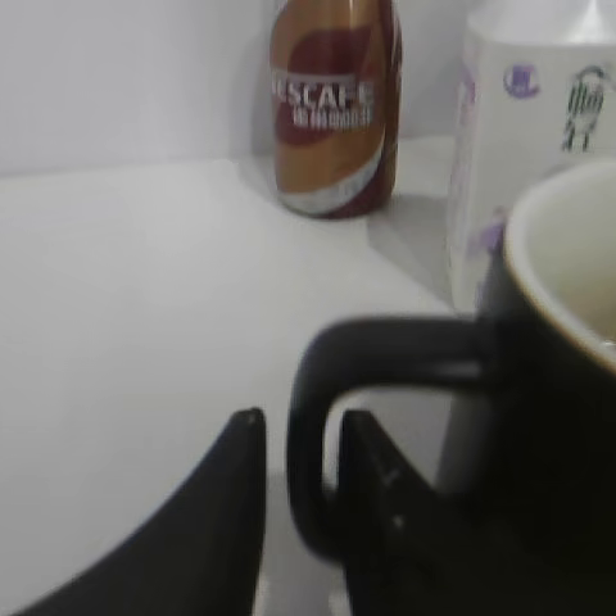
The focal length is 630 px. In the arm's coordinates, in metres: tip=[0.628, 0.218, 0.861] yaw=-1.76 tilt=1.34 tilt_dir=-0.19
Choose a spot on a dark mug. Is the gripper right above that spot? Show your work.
Dark mug: pixel (579, 478)
Where the gripper would land: (298, 570)
Offset right in the image ≈ 0.037 m
Offset up in the image ≈ -0.027 m, after correcting for the viewing angle (in raw pixels, the point is above the landing spot)
Image right, in the arm's axes = (cos(yaw), sin(yaw)) = (cos(-1.76), sin(-1.76)) = (-0.188, -0.982)
Image up, in the arm's axes = (-sin(yaw), cos(yaw)) = (0.982, -0.188)
Move = offset right · image right + offset up · image up = 0.037 · (-0.188, -0.982) + (-0.027) · (0.982, -0.188) = (-0.033, -0.031) m
Goal = tip + move = (0.628, 0.218) + (-0.033, -0.031) = (0.595, 0.187) m
Distance to move = √((-0.033)² + (-0.031)²) = 0.045 m
Lined up (within 0.02 m)? 0.045 ≥ 0.02, so no
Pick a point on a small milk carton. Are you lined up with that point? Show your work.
Small milk carton: pixel (571, 80)
Where the gripper would land: (298, 570)
Offset right in the image ≈ 0.076 m
Offset up in the image ≈ 0.096 m
Image right, in the arm's axes = (cos(yaw), sin(yaw)) = (cos(-1.76), sin(-1.76)) = (-0.188, -0.982)
Image up, in the arm's axes = (-sin(yaw), cos(yaw)) = (0.982, -0.188)
Move = offset right · image right + offset up · image up = 0.076 · (-0.188, -0.982) + 0.096 · (0.982, -0.188) = (0.080, -0.093) m
Goal = tip + move = (0.628, 0.218) + (0.080, -0.093) = (0.708, 0.125) m
Distance to move = √(0.080² + (-0.093)²) = 0.123 m
Lined up (within 0.02 m)? 0.123 ≥ 0.02, so no
